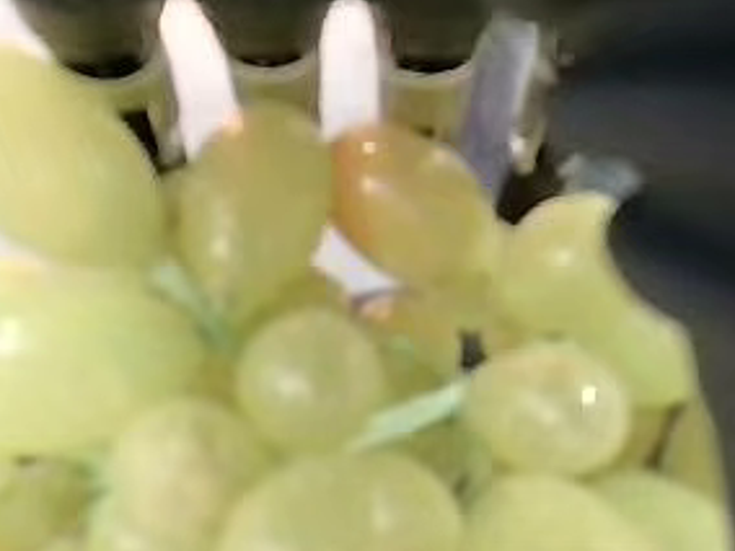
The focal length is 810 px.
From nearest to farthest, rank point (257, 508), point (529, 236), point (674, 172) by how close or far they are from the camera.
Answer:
1. point (674, 172)
2. point (257, 508)
3. point (529, 236)

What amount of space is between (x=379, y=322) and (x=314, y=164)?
0.023 metres

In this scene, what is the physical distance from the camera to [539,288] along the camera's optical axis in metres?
0.117

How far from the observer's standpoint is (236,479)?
10.1cm

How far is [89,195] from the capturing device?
0.099 metres

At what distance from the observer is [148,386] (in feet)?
0.340

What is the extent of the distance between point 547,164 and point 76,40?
96 millimetres

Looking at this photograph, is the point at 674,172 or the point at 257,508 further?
the point at 257,508

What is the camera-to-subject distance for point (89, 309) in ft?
0.331

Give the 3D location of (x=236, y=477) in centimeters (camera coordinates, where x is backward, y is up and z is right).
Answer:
(-10.1, -2.6, -1.7)

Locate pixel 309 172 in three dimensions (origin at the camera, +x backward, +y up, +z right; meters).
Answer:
(-0.112, 0.013, -0.008)

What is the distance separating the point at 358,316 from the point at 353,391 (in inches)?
0.55

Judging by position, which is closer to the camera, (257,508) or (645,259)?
(645,259)

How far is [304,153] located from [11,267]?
4.1cm

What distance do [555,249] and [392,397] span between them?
0.104 ft

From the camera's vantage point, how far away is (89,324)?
0.100 meters

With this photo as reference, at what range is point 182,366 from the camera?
0.350 feet

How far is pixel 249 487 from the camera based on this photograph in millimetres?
101

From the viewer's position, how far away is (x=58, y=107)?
0.320 feet

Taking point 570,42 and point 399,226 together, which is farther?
point 399,226

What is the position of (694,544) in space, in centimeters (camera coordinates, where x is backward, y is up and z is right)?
(-9.7, -3.4, 4.1)

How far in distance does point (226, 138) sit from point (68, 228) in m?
0.024

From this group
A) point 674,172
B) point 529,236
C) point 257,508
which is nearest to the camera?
point 674,172
